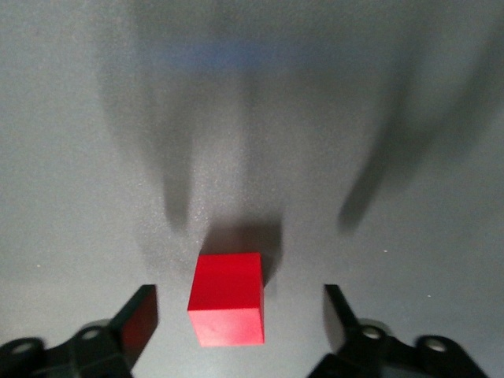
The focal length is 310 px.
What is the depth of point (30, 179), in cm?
14.2
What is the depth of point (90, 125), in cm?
12.5
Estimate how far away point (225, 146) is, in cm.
12.9
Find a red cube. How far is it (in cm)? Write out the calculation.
Position in the image: (226, 301)
Edges: (223, 254), (227, 345)
Size in the image = √((227 − 223)² + (345 − 254)²) = 91 px
True size ≈ 4.6 cm
Distance from the camera = focal length × true size / size in the image = 310 × 4.6 / 91 = 15.7 cm
